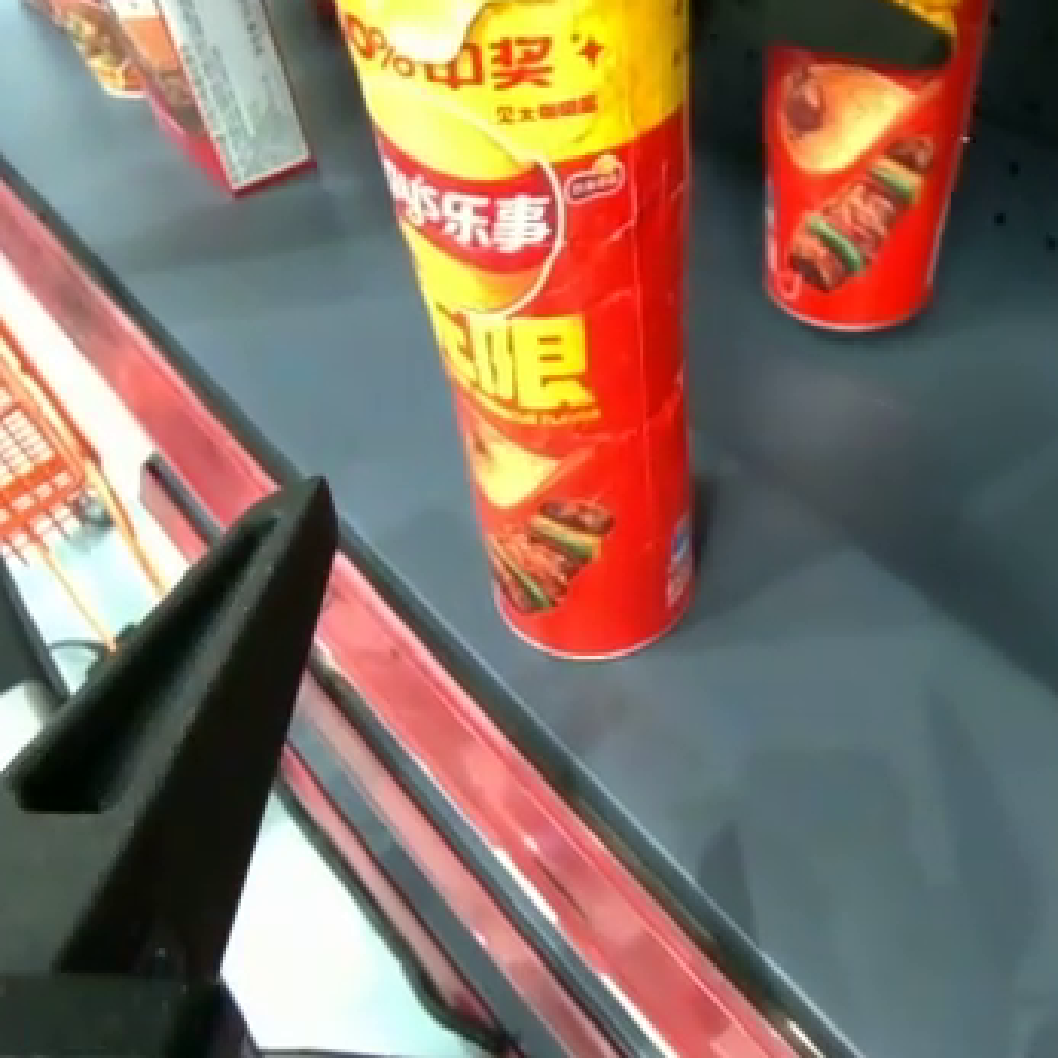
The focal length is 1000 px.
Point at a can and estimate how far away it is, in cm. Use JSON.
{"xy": [864, 120], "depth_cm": 32.3}
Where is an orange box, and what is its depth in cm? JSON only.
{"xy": [202, 44], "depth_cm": 43.2}
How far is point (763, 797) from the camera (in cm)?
28.7
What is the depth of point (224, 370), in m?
0.410
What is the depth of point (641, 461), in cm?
25.2
